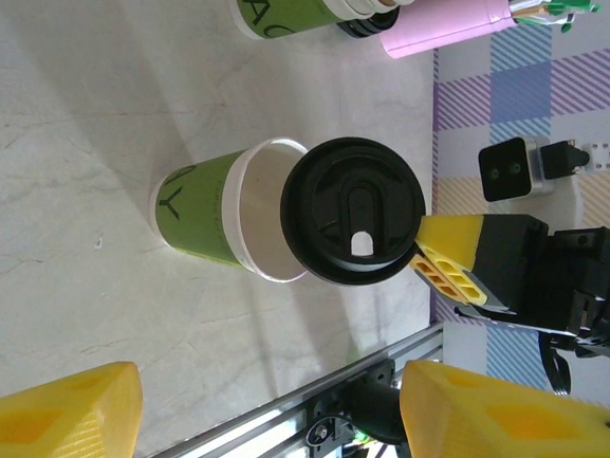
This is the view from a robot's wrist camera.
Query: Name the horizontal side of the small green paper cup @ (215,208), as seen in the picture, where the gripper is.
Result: Right
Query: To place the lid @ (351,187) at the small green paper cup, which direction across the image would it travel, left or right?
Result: Left
